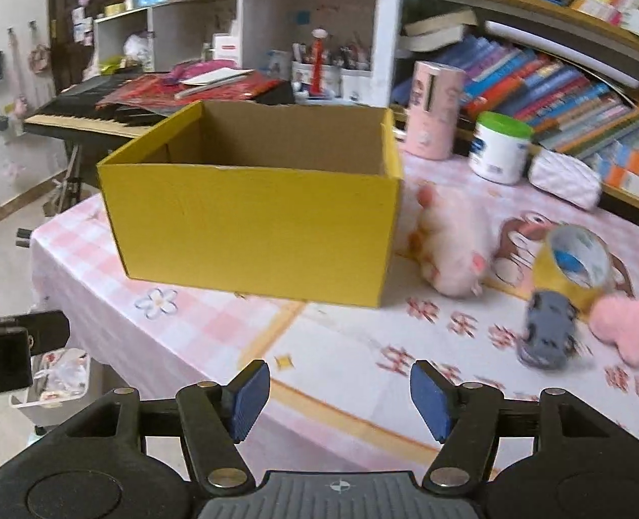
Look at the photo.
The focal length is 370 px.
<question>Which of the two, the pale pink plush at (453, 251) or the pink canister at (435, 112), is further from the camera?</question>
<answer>The pink canister</answer>
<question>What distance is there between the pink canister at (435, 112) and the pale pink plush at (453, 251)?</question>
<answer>350 mm</answer>
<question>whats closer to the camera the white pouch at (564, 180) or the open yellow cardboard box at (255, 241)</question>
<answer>The open yellow cardboard box</answer>
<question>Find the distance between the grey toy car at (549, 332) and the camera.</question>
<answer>243 mm</answer>
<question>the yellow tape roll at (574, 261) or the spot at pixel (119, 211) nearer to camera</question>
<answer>The spot at pixel (119, 211)</answer>
